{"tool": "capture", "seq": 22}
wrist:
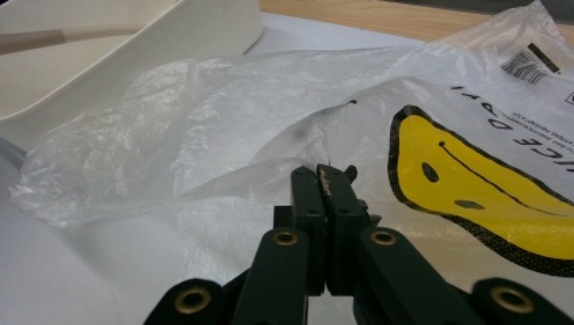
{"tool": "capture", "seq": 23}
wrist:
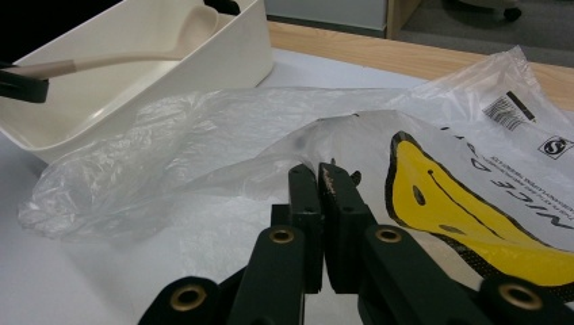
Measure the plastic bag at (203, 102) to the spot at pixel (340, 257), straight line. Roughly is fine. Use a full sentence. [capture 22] The actual distance between the plastic bag at (203, 102) and the spot at pixel (340, 257) is close to 22 centimetres.
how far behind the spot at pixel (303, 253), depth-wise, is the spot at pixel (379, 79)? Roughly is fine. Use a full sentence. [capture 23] Along the depth axis, the spot at pixel (379, 79) lies beyond the spot at pixel (303, 253) by 27 centimetres.
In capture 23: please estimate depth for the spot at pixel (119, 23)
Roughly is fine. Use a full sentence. The camera sees the spot at pixel (119, 23) at a depth of 38 centimetres.
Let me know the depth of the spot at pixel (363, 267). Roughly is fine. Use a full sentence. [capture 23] Along the camera's viewing axis, the spot at pixel (363, 267) is 7 centimetres out.
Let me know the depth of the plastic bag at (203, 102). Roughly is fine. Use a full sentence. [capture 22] The plastic bag at (203, 102) has a depth from the camera of 26 centimetres.
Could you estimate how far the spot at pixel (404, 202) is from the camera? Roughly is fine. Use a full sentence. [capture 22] The camera sees the spot at pixel (404, 202) at a depth of 17 centimetres.
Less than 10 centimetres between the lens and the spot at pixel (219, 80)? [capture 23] no
